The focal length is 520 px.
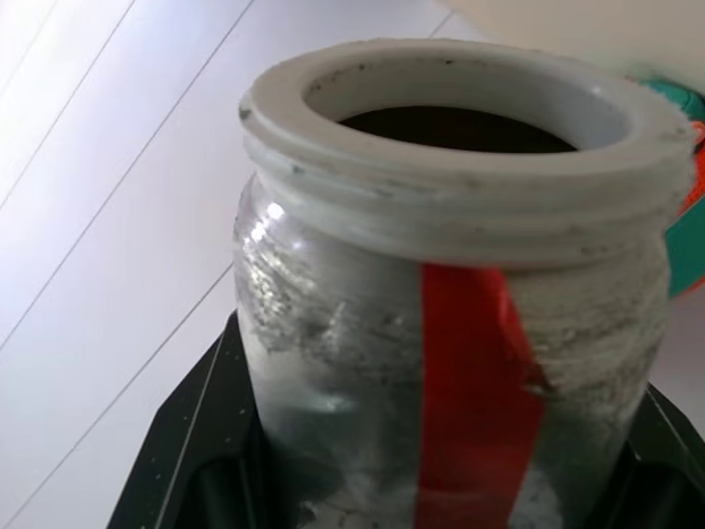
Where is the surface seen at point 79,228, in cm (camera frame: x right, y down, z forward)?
(-44.3, -5.8, 85.6)

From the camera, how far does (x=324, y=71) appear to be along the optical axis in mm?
61

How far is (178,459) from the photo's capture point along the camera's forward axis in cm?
6.0

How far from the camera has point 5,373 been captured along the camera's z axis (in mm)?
927

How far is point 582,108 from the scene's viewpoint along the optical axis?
62 mm

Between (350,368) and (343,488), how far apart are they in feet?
0.051

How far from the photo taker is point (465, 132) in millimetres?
69

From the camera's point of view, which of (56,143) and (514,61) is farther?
(56,143)

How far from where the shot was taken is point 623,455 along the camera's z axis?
6.2cm

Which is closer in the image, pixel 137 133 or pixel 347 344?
pixel 347 344

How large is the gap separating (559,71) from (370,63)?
23 mm

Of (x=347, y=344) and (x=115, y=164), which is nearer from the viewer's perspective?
(x=347, y=344)

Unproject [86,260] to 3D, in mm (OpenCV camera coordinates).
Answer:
(-430, -6, 852)

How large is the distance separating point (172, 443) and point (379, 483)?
25 mm

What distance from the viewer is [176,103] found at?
800 mm

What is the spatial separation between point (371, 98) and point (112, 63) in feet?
2.987

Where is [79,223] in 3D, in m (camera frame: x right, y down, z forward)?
(-0.443, -0.067, 0.856)

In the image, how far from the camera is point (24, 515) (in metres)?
0.930

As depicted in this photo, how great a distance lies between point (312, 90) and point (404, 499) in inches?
1.89

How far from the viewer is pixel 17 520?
3.073 feet
